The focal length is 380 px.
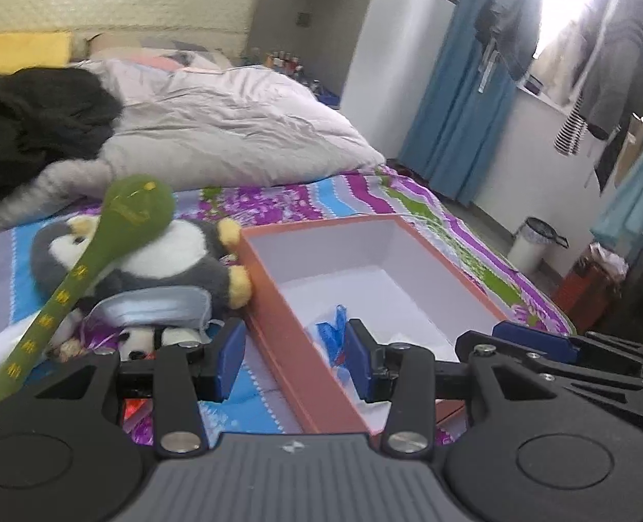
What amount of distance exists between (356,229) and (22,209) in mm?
591

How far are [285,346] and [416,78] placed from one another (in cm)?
230.9

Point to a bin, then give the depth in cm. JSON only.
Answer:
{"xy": [535, 245], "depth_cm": 201.6}

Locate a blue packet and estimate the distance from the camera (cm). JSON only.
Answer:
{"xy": [331, 329], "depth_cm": 53.8}

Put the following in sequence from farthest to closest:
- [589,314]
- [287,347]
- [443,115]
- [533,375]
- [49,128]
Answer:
[443,115], [589,314], [49,128], [287,347], [533,375]

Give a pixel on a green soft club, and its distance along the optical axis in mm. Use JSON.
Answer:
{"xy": [90, 270], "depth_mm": 411}

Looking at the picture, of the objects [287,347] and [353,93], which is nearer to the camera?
[287,347]

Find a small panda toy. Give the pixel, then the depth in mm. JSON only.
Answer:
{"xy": [142, 342], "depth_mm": 414}

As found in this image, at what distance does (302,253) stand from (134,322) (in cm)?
30.0

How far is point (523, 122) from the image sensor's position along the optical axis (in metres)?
2.087

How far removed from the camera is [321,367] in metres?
0.389

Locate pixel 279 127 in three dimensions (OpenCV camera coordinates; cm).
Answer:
(-11.4, -36.8, 101.5)

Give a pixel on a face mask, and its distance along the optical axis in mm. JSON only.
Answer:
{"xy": [157, 309], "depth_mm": 425}

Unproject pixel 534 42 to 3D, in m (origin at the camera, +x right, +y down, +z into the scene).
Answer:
(0.891, -0.868, 1.215)

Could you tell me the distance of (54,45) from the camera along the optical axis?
1.159 metres

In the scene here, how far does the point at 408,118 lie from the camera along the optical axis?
2459 millimetres

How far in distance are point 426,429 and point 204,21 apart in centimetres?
210.1

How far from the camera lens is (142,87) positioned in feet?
3.235

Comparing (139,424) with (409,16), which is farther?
(409,16)

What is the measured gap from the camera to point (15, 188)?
1.660ft

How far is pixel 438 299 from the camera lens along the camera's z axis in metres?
0.638

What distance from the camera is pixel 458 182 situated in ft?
7.920

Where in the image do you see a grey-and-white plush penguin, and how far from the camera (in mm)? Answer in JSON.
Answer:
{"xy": [173, 255], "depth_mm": 477}
